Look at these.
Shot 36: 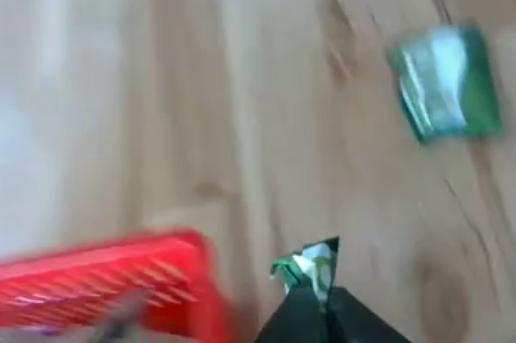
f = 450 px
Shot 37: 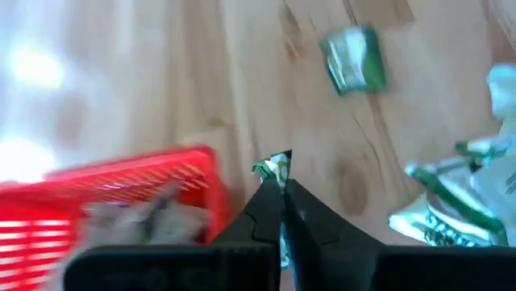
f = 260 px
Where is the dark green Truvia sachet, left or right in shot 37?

Right

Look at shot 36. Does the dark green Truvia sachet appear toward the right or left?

Right

